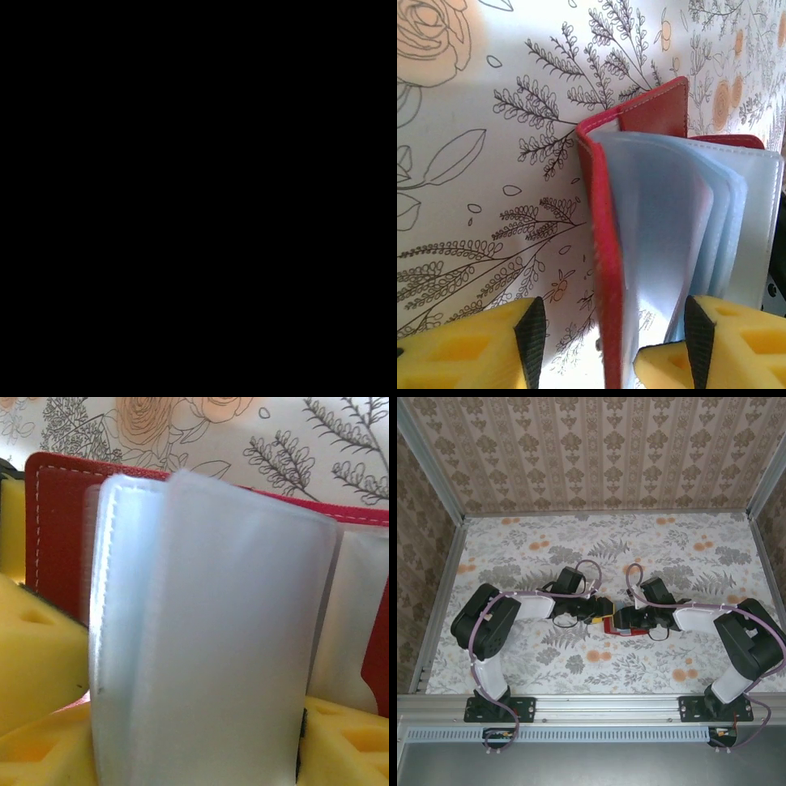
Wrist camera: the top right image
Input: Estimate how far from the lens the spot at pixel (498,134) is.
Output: about 3.6 inches
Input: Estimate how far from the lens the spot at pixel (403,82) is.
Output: about 2.8 inches
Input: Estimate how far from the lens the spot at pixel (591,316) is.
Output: about 5.9 inches
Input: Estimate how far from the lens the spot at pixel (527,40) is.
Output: about 3.7 inches
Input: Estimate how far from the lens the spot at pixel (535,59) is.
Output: about 3.8 inches
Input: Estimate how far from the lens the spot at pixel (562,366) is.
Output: about 5.5 inches
